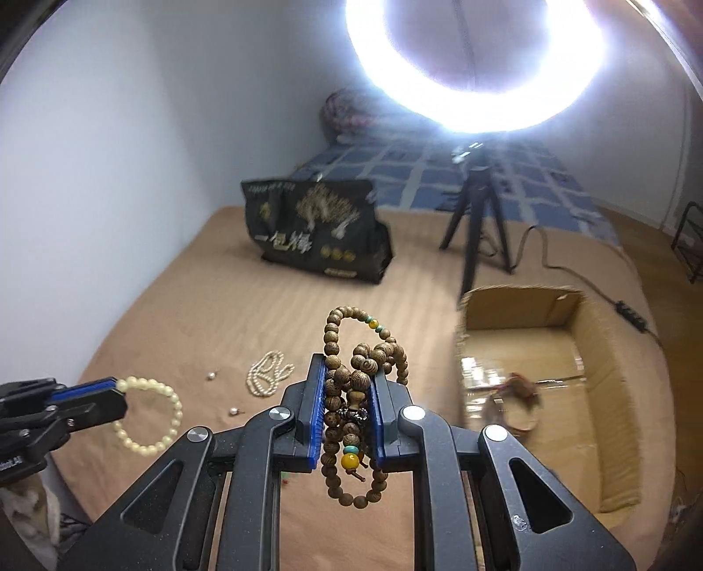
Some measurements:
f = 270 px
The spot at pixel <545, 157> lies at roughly 77.5 cm from the camera.
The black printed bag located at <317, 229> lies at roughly 37.5 cm from the camera.
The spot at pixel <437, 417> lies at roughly 7.5 cm from the camera.
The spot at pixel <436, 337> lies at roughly 30.0 cm from the camera.
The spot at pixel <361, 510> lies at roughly 17.8 cm from the camera.
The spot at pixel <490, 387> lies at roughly 23.5 cm from the camera.
